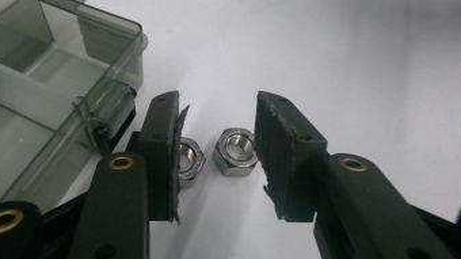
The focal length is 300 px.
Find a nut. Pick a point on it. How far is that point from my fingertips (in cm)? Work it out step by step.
Where the fingertips would meet: at (217, 117), depth ~ 11.4 cm
Nut: at (237, 136), depth ~ 14.6 cm
Ahead = object depth - fingertip depth = 14.6 - 11.4 = 3.2 cm
Right of the fingertips ~ 1.3 cm
Down from the fingertips ~ 1.2 cm
Distance = sqrt(ahead**2 + right**2 + down**2) = sqrt(3.2**2 + 1.3**2 + 1.2**2) = 3.7 cm
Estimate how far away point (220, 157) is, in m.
0.141
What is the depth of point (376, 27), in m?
0.230
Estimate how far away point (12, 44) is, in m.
0.150
